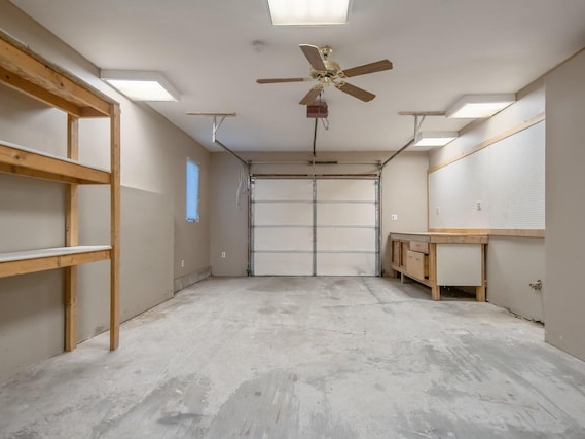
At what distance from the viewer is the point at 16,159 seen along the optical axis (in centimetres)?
177

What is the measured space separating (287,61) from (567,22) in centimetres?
221

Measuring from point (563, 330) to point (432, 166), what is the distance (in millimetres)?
4459

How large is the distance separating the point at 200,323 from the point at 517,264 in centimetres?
377

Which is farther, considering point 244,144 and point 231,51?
point 244,144

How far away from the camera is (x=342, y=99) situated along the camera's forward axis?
12.6 feet

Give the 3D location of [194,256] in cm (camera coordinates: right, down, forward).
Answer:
(-186, 71, 601)

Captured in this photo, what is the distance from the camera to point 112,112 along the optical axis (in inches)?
104

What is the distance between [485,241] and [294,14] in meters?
3.78

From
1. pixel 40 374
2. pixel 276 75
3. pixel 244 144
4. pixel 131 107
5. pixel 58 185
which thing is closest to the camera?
pixel 40 374

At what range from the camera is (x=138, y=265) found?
3748 millimetres

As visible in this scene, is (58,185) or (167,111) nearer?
(58,185)

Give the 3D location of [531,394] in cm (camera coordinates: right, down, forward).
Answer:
(148, 108, 184)

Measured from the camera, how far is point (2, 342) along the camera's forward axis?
2.17 m

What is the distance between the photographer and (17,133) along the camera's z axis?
232 centimetres

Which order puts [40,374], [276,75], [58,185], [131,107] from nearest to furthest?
1. [40,374]
2. [58,185]
3. [276,75]
4. [131,107]

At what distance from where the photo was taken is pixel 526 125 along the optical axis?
3413 millimetres

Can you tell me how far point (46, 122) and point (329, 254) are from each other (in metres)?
5.25

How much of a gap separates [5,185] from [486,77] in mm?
4338

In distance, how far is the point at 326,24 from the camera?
2.32 m

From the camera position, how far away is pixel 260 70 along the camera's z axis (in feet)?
10.2

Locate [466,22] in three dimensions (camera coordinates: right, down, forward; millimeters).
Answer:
(1326, -1504, 2286)

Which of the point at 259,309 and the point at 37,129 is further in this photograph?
the point at 259,309
